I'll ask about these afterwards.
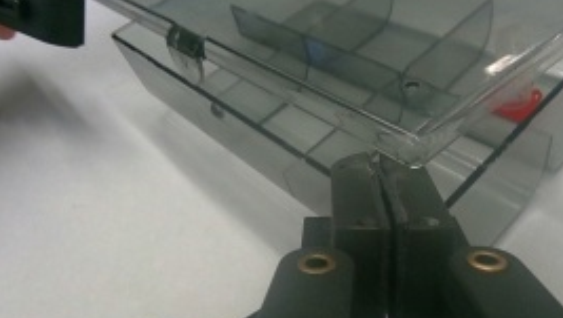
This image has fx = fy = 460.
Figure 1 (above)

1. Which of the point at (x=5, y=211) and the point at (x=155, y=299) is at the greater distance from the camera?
The point at (x=5, y=211)
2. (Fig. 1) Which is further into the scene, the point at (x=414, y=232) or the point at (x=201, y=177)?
The point at (x=201, y=177)
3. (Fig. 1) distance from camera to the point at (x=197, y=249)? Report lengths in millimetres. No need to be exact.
178 mm
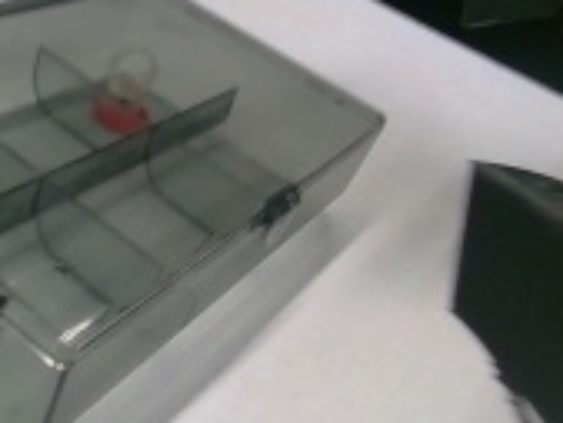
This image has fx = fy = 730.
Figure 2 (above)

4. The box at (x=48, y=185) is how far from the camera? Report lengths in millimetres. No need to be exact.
215 mm
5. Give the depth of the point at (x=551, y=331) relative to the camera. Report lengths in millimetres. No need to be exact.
77 mm
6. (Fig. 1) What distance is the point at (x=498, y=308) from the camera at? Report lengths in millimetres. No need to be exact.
56 mm
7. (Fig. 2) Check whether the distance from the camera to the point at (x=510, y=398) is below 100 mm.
No
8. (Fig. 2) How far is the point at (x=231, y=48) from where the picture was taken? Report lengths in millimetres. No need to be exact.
302 mm
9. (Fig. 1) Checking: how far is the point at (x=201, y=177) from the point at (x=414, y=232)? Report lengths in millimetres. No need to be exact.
145 mm
